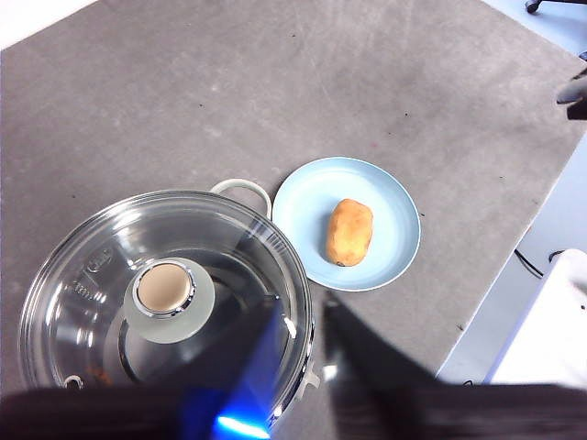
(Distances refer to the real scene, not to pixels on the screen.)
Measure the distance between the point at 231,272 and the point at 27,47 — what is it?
1.773 ft

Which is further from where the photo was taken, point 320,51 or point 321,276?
point 320,51

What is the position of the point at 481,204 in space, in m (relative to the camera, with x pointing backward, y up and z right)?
(-0.616, 0.023, 0.267)

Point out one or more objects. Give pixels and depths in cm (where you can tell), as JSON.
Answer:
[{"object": "floor", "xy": [550, 239]}, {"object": "potato", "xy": [348, 232], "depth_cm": 51.1}, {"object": "steamer", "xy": [164, 312], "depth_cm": 31.3}]

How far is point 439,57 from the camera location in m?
0.75

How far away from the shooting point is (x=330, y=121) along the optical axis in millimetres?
661

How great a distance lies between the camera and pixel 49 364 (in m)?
0.35

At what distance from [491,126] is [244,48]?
17.10 inches

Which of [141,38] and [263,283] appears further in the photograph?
[141,38]

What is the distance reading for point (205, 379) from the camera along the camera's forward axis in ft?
0.26

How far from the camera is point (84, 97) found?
0.63 metres

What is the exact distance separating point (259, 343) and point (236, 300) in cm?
35.5

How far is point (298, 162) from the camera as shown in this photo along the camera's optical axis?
2.031ft

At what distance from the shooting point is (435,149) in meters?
0.66

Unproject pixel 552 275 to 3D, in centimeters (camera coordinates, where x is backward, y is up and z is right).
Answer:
(-71.0, -9.3, 42.7)

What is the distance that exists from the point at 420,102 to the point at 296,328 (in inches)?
19.12

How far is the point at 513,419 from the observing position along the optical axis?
5.2 cm

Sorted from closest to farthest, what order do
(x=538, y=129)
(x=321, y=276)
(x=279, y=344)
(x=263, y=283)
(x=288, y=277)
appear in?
1. (x=279, y=344)
2. (x=288, y=277)
3. (x=263, y=283)
4. (x=321, y=276)
5. (x=538, y=129)
